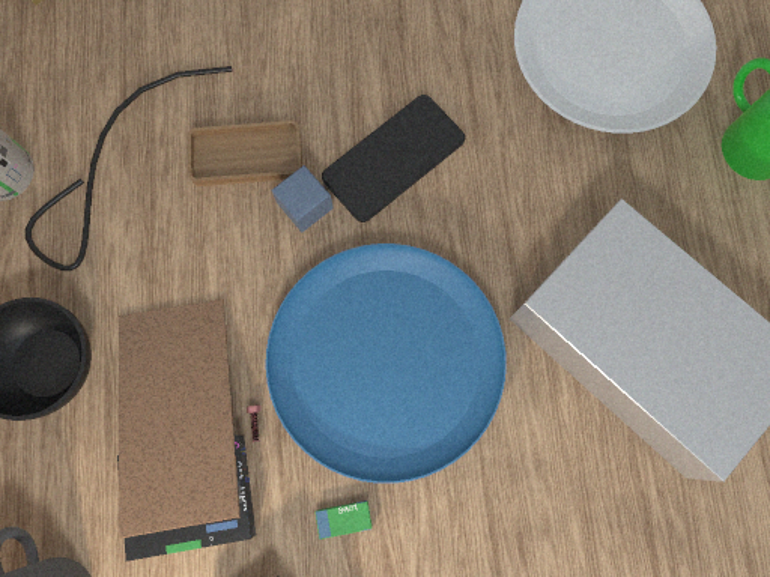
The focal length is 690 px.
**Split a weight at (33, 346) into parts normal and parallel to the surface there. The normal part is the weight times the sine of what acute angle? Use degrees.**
about 90°

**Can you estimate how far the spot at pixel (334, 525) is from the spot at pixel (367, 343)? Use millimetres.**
about 176mm

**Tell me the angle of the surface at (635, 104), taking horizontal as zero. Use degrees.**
about 1°

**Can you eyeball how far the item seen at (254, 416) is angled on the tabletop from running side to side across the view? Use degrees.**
about 84°

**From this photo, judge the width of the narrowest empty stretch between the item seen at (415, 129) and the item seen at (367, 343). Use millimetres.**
about 36mm

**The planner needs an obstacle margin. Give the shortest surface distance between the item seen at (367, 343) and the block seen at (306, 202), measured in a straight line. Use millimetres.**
about 44mm

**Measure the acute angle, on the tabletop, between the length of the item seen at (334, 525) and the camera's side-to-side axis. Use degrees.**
about 11°

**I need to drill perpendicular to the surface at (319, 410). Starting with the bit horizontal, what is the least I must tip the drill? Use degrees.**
about 90°

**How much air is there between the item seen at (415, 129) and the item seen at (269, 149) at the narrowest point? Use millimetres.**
about 21mm

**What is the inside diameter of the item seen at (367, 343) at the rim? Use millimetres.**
about 230mm

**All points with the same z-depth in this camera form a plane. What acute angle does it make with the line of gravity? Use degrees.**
about 77°

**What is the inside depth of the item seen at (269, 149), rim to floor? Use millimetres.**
about 12mm

